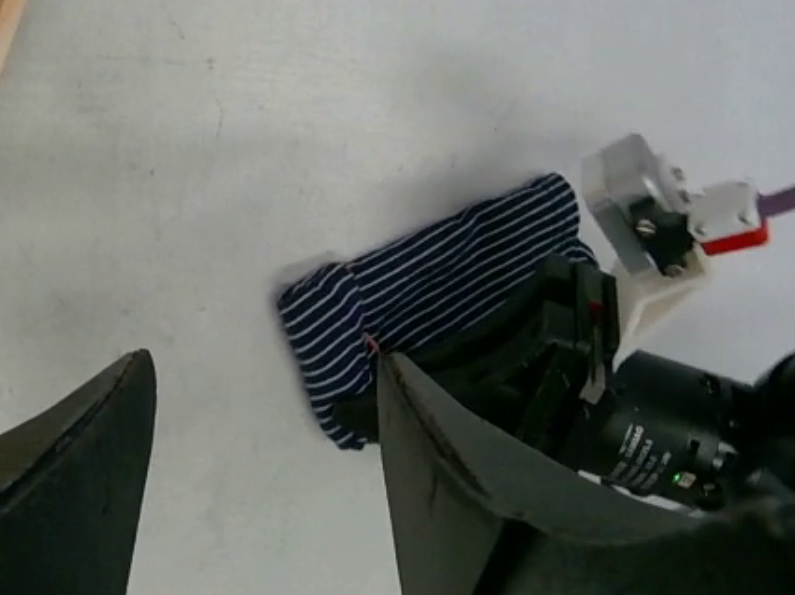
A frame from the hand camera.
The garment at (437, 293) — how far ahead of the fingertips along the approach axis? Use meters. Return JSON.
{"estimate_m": 0.155}
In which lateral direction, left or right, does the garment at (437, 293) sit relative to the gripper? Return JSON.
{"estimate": "right"}
